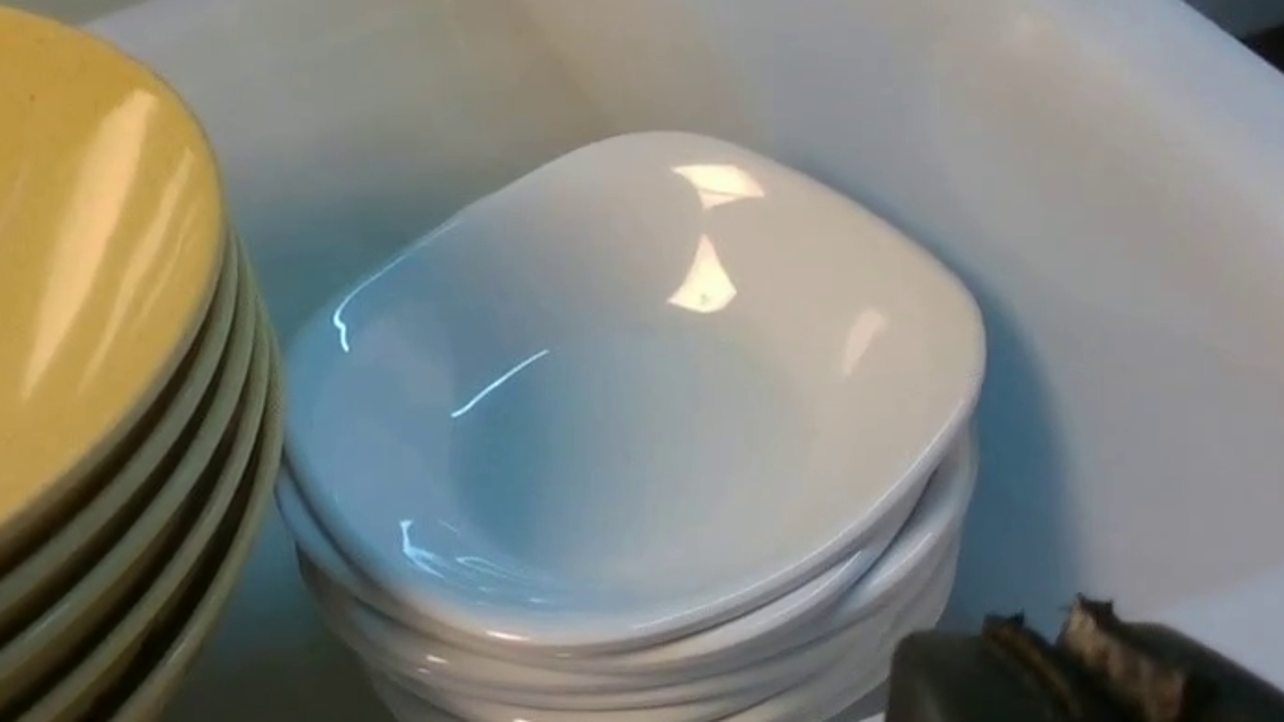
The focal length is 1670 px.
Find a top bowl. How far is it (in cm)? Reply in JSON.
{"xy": [631, 399], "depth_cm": 34.6}
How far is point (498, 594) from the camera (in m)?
0.30
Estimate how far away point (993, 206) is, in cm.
30.3
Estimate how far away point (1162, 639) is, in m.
0.11
